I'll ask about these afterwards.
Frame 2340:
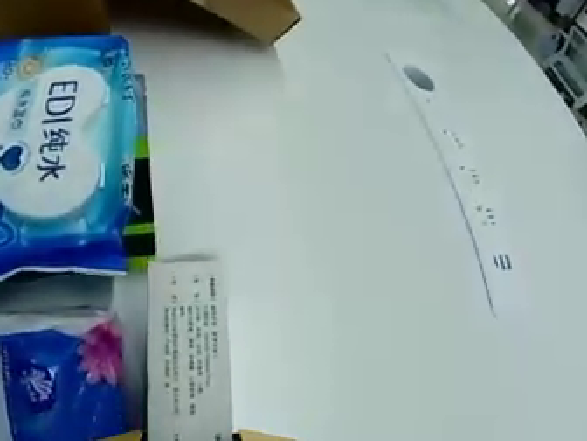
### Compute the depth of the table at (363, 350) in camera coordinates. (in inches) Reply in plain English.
The estimated depth of the table at (363, 350) from the camera is 7.9 inches.

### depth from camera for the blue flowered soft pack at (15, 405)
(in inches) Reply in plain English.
The blue flowered soft pack at (15, 405) is at a depth of 3.4 inches.

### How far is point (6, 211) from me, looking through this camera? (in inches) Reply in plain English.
Looking through the camera, point (6, 211) is about 5.4 inches away.

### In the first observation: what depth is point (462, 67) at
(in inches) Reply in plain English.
The distance between the lens and point (462, 67) is 17.9 inches.

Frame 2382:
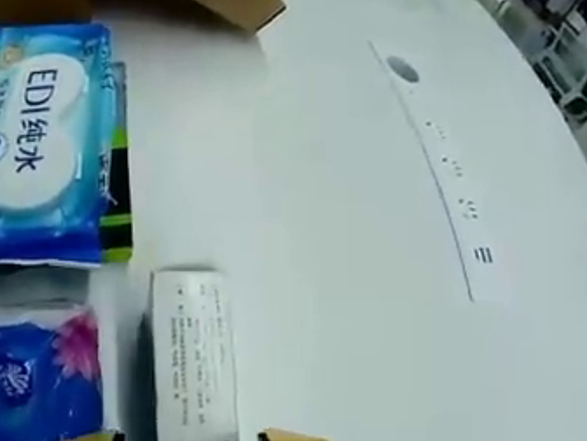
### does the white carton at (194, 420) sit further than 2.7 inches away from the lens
yep

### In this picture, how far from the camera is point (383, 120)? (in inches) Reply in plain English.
The estimated depth of point (383, 120) from the camera is 12.4 inches.

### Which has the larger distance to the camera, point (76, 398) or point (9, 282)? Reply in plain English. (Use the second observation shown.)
Between point (9, 282) and point (76, 398), the one that lies farther from the camera is point (9, 282).

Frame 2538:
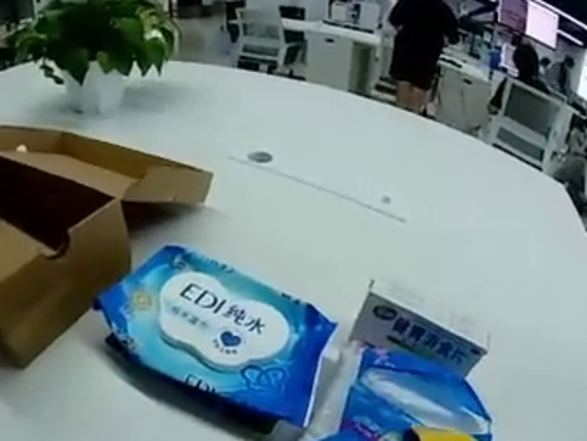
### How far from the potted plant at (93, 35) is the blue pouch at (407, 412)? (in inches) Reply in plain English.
The distance separating the blue pouch at (407, 412) and the potted plant at (93, 35) is roughly 31.7 inches.

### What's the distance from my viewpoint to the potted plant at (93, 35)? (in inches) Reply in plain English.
The camera's distance to the potted plant at (93, 35) comes out to 24.2 inches.

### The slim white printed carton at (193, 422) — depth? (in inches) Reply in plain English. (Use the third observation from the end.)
From the lens, the slim white printed carton at (193, 422) is about 4.0 inches away.

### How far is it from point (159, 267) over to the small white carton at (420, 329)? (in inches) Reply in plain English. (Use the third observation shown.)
The distance separating point (159, 267) and the small white carton at (420, 329) is roughly 9.1 inches.

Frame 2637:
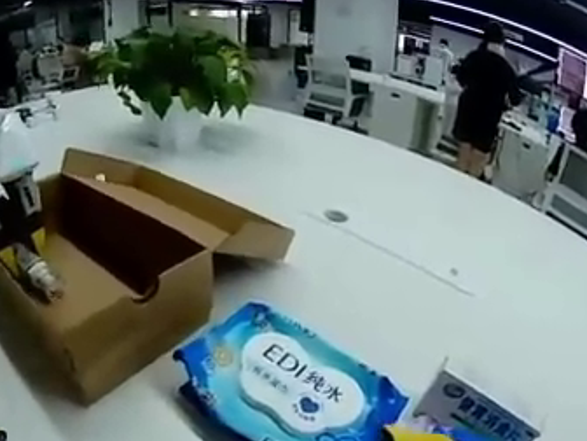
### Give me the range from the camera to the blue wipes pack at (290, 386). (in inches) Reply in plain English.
The distance between the lens and the blue wipes pack at (290, 386) is 10.4 inches.

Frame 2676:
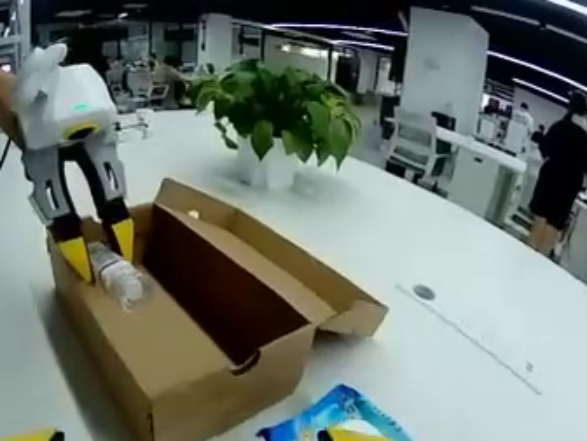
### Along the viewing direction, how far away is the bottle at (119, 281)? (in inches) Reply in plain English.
Along the camera's viewing axis, the bottle at (119, 281) is 10.0 inches out.

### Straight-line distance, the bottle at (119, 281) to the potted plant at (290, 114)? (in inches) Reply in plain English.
Between the bottle at (119, 281) and the potted plant at (290, 114), the distance is 22.7 inches.

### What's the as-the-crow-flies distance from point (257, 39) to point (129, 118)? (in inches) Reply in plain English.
The segment joining point (257, 39) and point (129, 118) has a length of 211.2 inches.

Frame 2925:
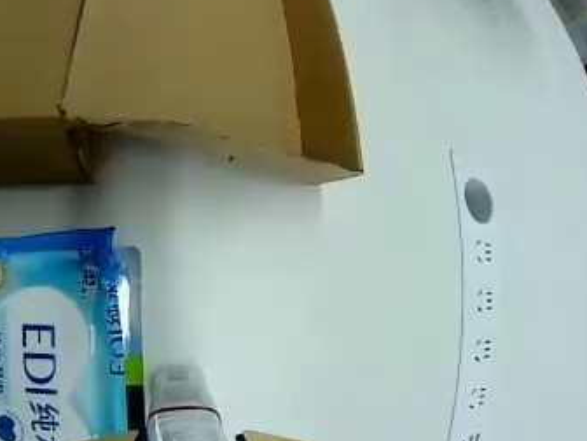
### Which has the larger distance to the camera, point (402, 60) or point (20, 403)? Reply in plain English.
Comparing point (402, 60) with point (20, 403), the object at greater depth is point (402, 60).

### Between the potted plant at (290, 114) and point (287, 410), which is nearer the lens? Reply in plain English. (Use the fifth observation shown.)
Out of point (287, 410) and the potted plant at (290, 114), closest to the camera is point (287, 410).

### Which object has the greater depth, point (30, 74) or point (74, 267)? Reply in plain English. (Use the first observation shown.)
Of point (30, 74) and point (74, 267), the one with the larger depth is point (30, 74).

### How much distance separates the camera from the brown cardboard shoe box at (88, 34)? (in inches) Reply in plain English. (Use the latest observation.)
The brown cardboard shoe box at (88, 34) has a depth from the camera of 5.1 inches.

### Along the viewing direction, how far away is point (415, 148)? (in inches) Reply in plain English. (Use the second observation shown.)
Point (415, 148) has a depth from the camera of 12.4 inches.

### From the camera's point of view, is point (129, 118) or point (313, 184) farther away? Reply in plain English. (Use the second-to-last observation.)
Of point (313, 184) and point (129, 118), the more distant from the viewpoint is point (129, 118).

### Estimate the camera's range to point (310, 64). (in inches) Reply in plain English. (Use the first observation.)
Relative to the camera, point (310, 64) sits at a depth of 12.6 inches.

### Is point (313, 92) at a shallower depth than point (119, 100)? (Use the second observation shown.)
nope

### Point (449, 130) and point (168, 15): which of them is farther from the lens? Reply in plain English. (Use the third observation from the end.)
Of point (449, 130) and point (168, 15), the more distant from the viewpoint is point (168, 15).

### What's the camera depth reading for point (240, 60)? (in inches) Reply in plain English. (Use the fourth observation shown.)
By my estimate, point (240, 60) is 30.8 inches from the camera.

